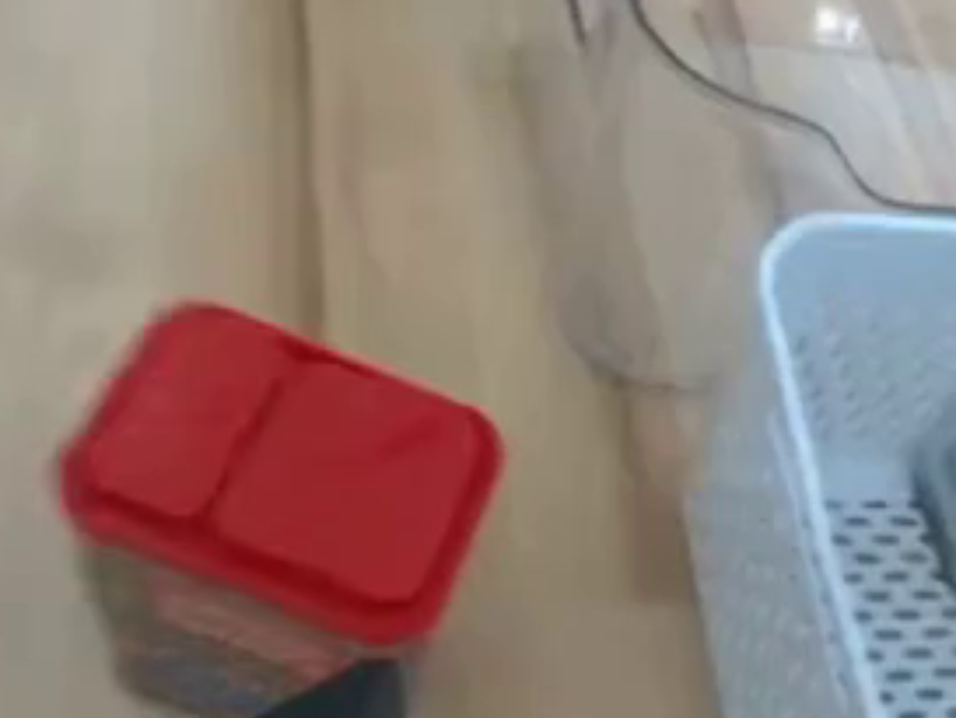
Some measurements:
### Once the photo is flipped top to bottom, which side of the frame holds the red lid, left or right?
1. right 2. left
2.

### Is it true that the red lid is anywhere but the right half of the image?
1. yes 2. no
1.

